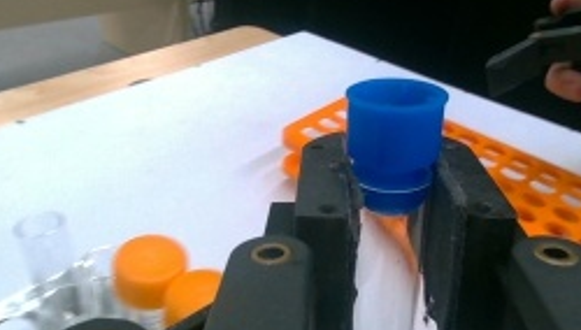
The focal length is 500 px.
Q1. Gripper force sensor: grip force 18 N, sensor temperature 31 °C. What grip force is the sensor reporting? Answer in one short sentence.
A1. The grip force is 18 N.

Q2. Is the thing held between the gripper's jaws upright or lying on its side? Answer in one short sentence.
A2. It is upright.

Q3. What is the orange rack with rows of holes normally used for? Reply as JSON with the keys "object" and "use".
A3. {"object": "orange rack", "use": "holding tubes upright"}

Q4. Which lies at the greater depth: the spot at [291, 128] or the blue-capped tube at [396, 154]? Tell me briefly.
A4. The farther one is the spot at [291, 128].

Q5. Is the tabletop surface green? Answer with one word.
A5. No

